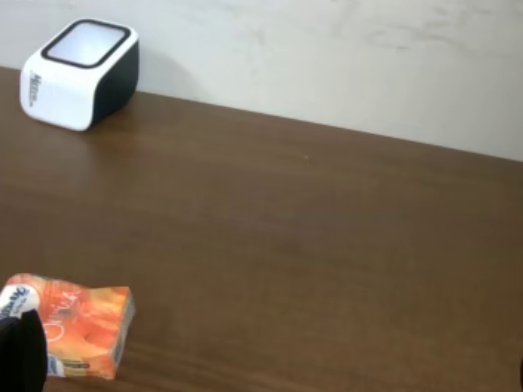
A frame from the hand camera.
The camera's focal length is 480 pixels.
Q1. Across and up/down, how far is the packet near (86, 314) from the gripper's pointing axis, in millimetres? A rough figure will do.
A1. 107 left, then 117 down

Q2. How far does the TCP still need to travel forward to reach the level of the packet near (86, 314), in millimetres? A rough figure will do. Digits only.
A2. 144

